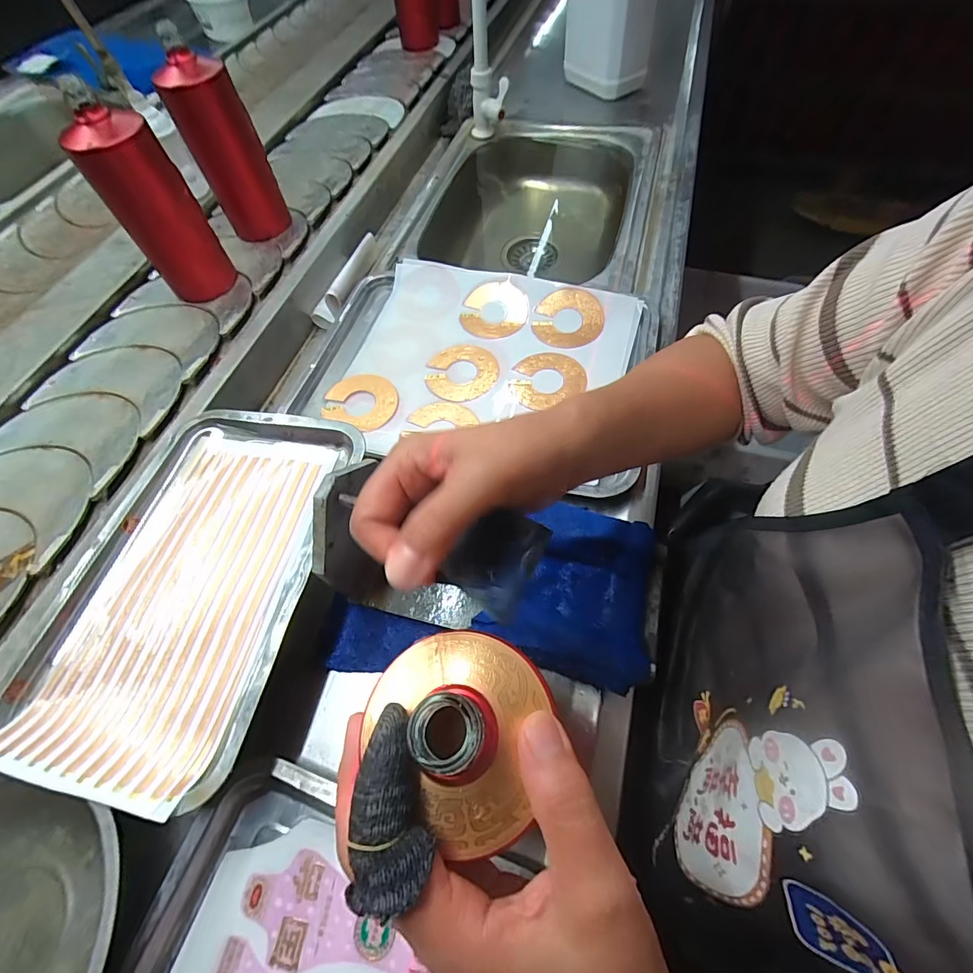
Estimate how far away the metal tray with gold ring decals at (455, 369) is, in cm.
49.8
